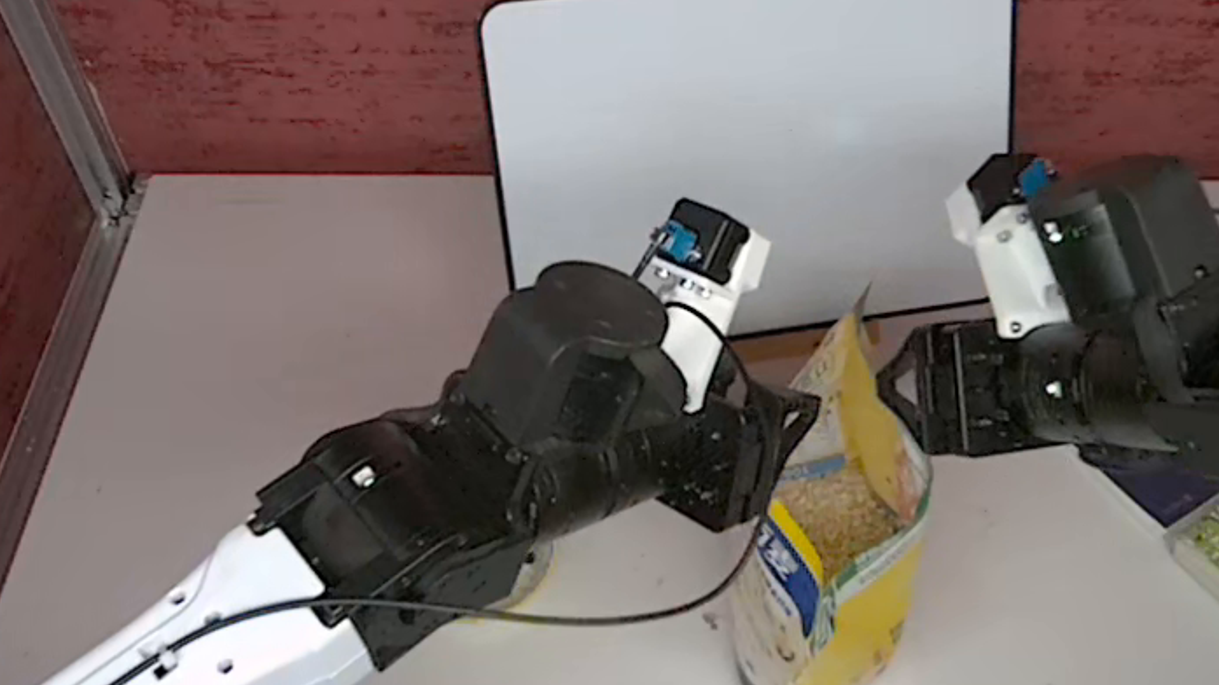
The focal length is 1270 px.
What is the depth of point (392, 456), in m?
0.496
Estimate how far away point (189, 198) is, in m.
1.230
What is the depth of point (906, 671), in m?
0.917
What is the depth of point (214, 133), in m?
1.225
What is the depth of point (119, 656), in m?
0.443
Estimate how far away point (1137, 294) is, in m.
0.520
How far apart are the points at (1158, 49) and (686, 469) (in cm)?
77.6
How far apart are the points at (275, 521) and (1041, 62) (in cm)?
89.7
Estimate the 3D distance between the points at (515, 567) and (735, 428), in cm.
12.8
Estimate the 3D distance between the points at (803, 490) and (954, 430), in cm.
31.9
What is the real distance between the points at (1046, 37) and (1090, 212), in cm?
66.2
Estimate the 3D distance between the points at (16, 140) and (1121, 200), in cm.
96.2
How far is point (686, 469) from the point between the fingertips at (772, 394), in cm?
10.7
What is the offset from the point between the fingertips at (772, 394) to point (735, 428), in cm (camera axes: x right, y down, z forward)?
-2.6, 0.8, -10.7
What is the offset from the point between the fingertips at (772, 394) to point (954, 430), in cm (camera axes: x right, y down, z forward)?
8.1, 1.2, -7.4
